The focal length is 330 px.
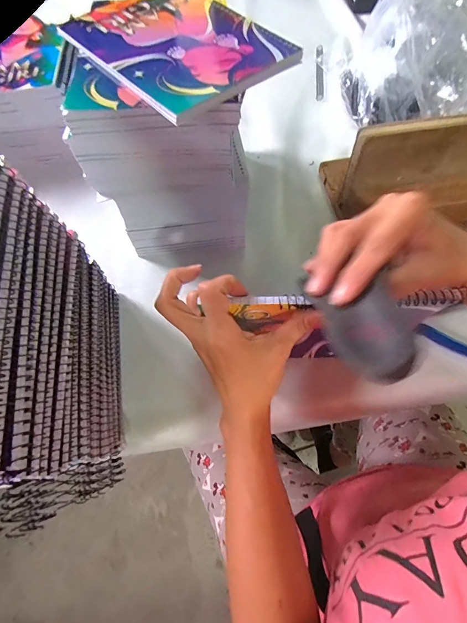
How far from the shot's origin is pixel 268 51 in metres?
0.289

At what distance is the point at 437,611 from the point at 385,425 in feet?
1.155

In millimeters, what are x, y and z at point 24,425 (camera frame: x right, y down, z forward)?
(-115, 63, 188)

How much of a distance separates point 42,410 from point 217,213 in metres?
0.271

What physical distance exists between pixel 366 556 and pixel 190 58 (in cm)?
42.7

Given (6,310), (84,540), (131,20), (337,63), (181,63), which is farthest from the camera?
(84,540)

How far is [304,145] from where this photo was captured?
51.4cm

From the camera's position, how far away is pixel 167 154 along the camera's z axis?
0.309m

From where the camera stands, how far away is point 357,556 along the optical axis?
24.8 centimetres

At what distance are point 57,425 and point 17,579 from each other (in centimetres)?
108.8

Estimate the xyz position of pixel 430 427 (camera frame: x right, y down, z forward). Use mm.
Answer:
(294, 172, 485)

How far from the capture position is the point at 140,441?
1.163 ft

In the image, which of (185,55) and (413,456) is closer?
(185,55)

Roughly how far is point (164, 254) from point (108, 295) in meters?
0.091

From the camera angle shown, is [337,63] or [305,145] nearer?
[305,145]

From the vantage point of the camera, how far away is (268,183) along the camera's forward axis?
49.9 centimetres

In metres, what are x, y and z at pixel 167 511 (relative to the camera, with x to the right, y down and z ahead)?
(-0.196, 0.597, 1.010)

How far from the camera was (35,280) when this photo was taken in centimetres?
22.9

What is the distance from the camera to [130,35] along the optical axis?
307 mm

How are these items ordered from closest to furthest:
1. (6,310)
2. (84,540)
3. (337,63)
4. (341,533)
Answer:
(6,310) < (341,533) < (337,63) < (84,540)

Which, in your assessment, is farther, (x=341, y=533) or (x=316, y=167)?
(x=316, y=167)

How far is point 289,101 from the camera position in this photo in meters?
0.562

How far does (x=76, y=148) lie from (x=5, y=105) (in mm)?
252
